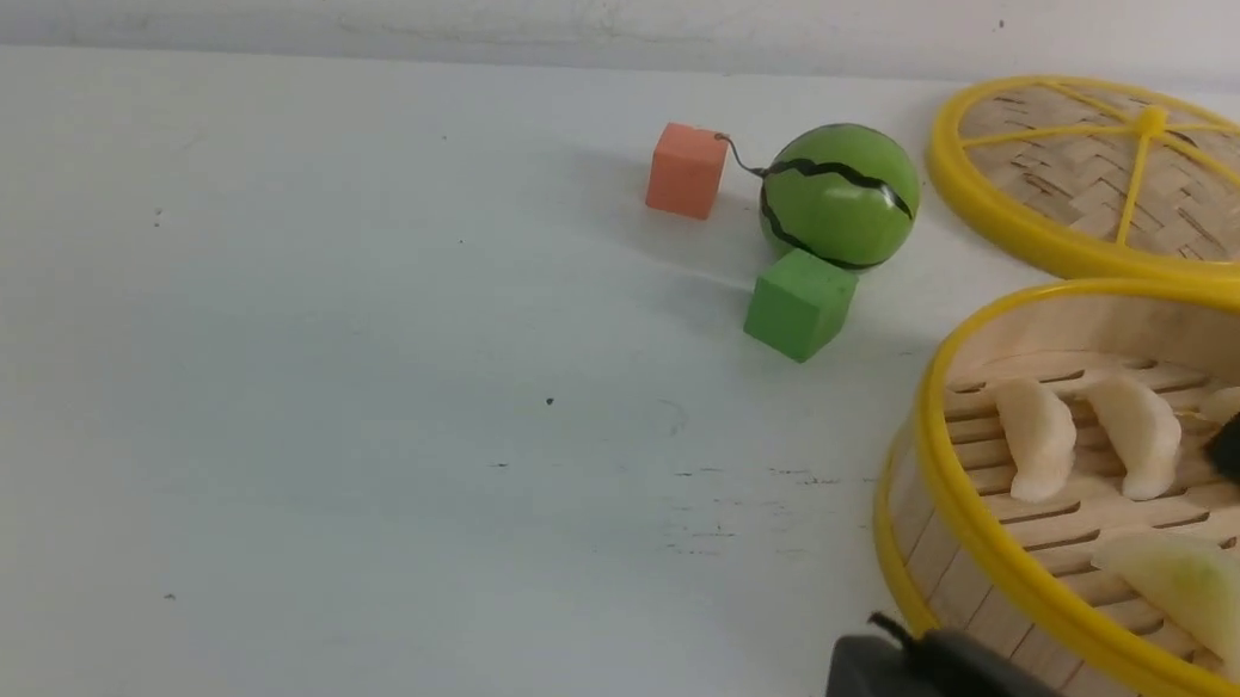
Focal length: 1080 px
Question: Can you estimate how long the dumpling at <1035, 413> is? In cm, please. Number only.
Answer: 5.0

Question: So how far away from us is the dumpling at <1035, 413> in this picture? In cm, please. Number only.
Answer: 42.3

